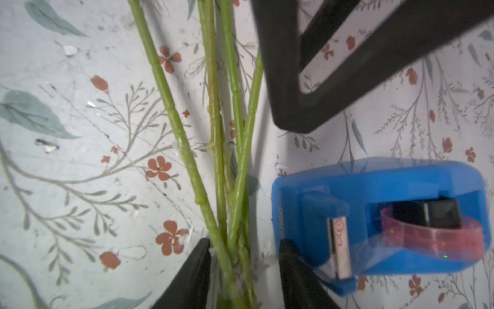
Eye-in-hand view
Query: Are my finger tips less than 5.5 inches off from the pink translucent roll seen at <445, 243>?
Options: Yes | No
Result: Yes
